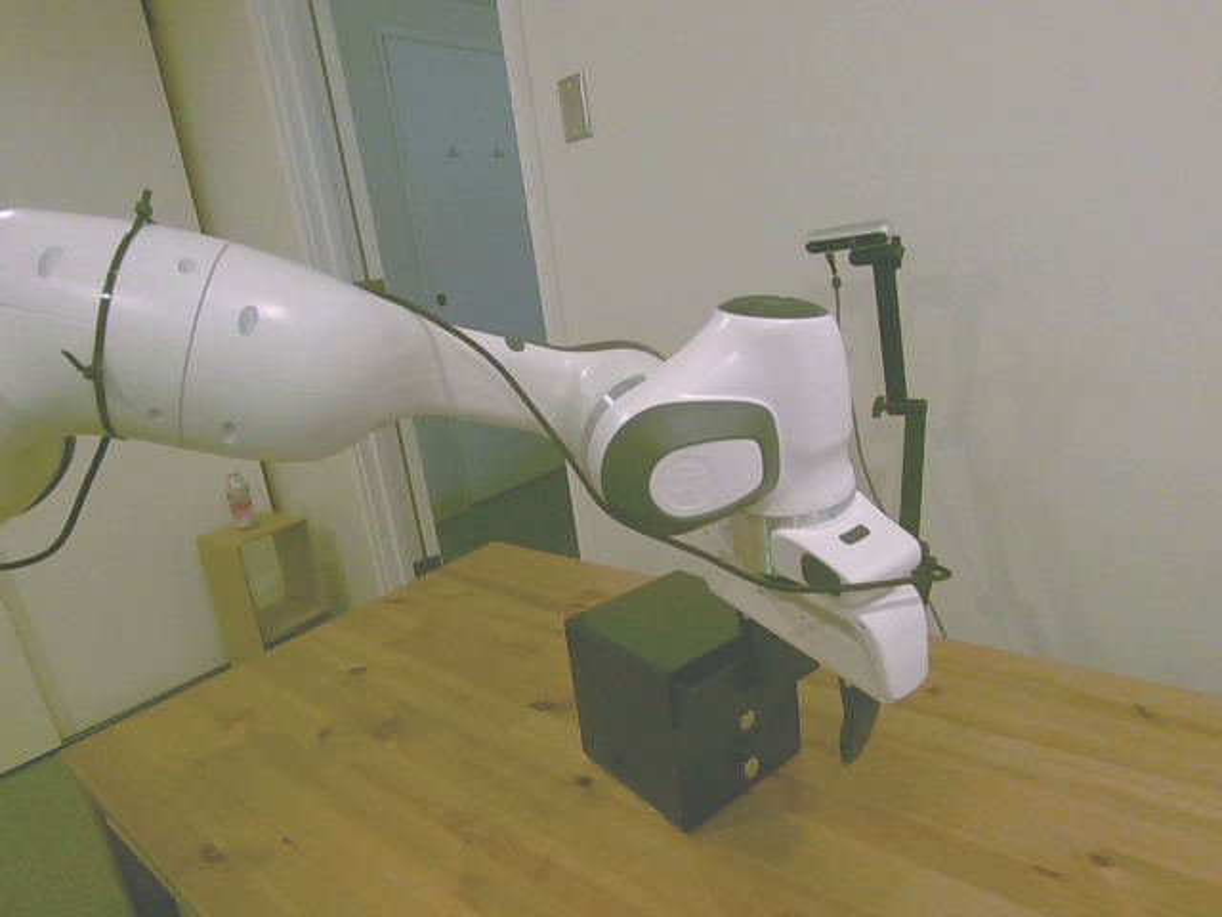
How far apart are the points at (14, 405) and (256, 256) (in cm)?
12.2
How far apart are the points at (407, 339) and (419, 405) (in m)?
0.06
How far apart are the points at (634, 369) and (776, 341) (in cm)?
9.4
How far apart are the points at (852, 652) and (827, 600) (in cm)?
4.3
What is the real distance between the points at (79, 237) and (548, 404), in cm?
27.9
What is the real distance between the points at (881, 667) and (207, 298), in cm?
42.2
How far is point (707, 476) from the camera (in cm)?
43.2
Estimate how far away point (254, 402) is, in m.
0.35
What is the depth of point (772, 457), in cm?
44.2
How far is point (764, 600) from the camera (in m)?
0.56
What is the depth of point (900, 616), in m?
0.46
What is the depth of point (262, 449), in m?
0.37
